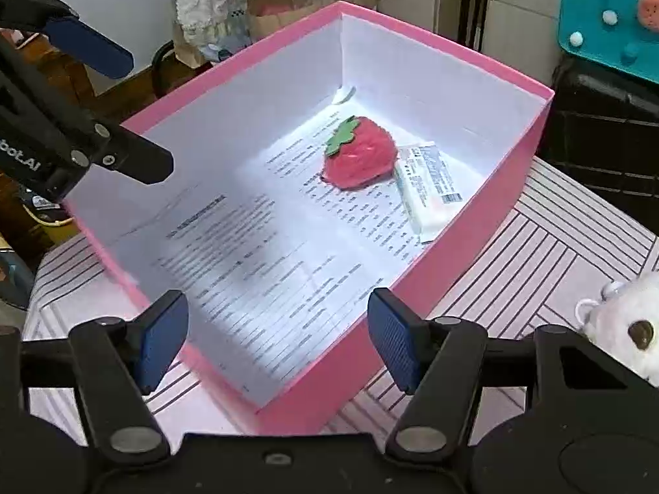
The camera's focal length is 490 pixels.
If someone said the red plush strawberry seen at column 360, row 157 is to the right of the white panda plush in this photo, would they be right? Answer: no
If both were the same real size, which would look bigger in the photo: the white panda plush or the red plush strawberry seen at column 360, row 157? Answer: the white panda plush
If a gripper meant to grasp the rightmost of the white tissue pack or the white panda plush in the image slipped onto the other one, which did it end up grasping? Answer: the white tissue pack
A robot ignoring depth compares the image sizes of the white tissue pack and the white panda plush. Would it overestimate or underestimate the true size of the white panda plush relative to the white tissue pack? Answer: overestimate
